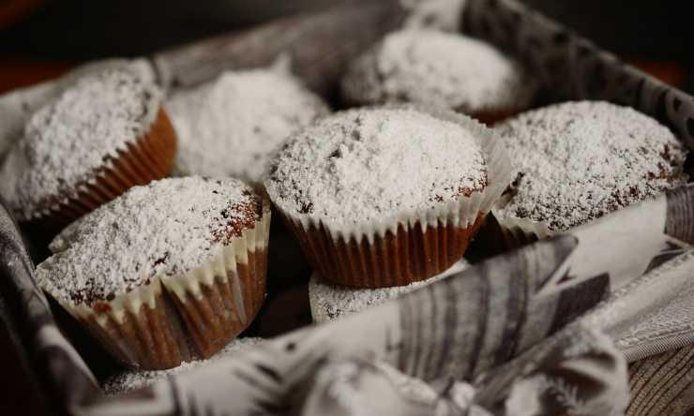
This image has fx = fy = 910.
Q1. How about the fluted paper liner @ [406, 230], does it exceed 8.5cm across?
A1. No

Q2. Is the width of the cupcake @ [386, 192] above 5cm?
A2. Yes

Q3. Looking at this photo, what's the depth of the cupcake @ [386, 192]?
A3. 25.9cm

